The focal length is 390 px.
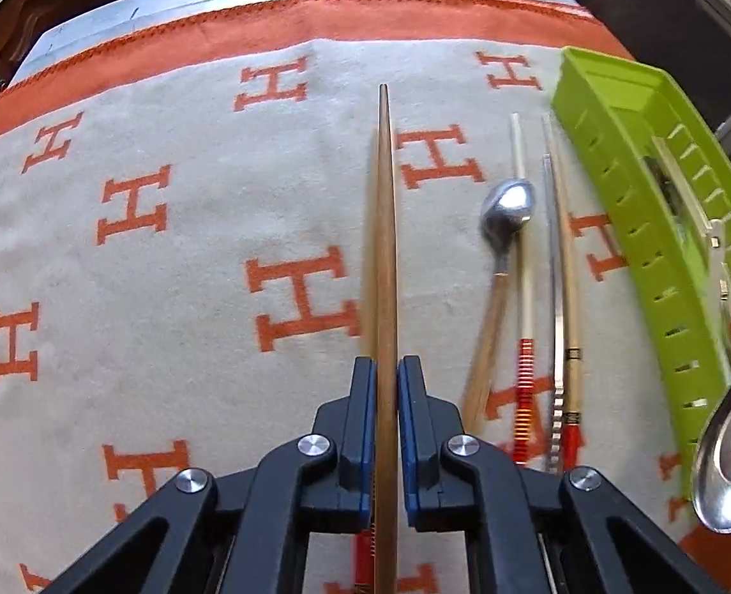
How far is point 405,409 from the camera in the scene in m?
0.097

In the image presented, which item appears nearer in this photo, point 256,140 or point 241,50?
point 256,140

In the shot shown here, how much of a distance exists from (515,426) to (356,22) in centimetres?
29.9

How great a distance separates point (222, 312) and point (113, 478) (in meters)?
0.097

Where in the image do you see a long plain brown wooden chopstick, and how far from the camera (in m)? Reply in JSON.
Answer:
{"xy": [384, 234], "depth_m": 0.181}

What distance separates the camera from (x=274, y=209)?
0.191 meters

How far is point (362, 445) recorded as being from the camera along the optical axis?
8.3cm

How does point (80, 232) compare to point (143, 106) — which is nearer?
point (80, 232)

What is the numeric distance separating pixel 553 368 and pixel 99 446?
0.217 metres

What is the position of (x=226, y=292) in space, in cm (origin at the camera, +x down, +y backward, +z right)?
(-0.1, -17.4, -6.4)

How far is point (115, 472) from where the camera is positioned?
140mm

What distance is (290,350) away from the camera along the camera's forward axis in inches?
6.58

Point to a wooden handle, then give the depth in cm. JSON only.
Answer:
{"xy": [489, 340], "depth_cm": 16.9}

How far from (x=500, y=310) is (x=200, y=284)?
141mm

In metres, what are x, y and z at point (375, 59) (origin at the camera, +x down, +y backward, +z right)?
(-0.165, -0.238, 0.006)

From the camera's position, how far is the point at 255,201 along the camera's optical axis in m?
0.192

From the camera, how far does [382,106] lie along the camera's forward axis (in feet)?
0.716

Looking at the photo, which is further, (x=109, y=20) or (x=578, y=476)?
(x=109, y=20)

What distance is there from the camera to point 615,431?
0.520ft
